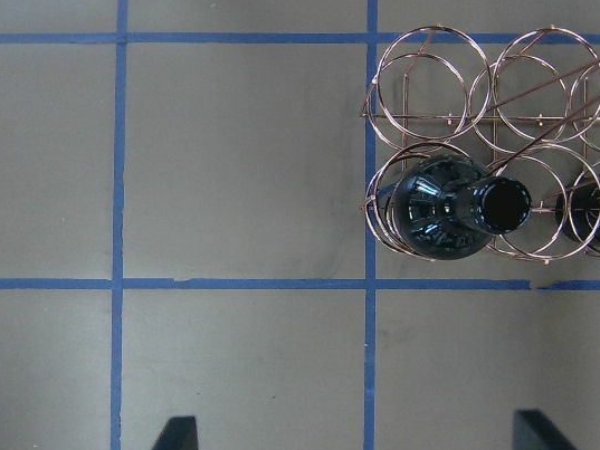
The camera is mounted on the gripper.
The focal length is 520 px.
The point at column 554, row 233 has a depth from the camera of 48 centimetres.
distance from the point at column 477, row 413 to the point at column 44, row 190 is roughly 47 centimetres
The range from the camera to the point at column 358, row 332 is 49 centimetres.
